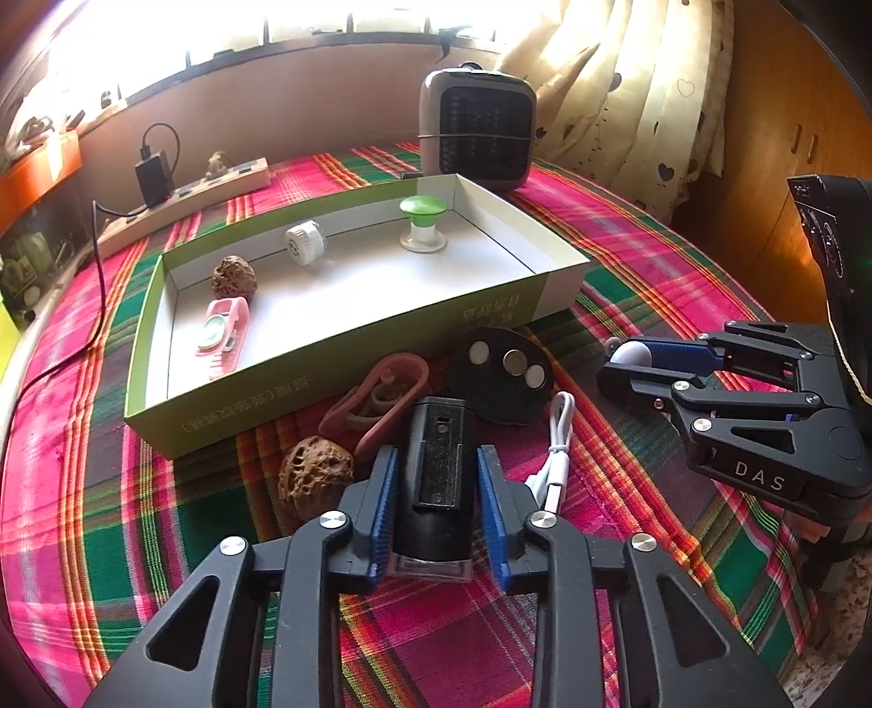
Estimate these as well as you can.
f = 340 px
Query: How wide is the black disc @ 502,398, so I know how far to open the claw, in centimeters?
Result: Best guess: 4.5 cm.
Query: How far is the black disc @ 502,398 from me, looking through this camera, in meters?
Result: It's about 0.133 m away.
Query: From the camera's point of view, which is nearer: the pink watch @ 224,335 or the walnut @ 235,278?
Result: The pink watch is closer.
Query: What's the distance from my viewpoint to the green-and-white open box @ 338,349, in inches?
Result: Roughly 4.8 in.
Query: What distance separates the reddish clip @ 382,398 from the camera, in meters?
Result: Depth: 0.132 m.
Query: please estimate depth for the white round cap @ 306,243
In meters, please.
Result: It's 0.189 m away.
